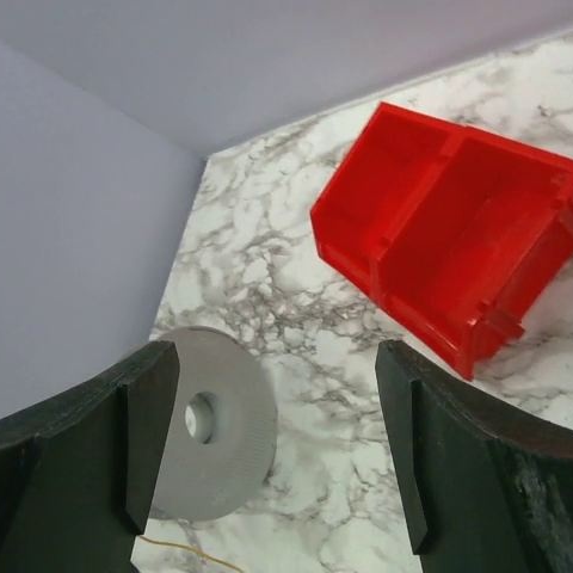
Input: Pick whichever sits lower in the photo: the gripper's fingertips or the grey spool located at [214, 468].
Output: the grey spool located at [214, 468]
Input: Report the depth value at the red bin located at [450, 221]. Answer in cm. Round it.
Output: 44 cm
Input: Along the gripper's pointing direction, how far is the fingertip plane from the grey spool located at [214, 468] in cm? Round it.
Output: 9 cm
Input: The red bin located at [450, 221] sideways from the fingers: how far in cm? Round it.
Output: 16 cm to the right
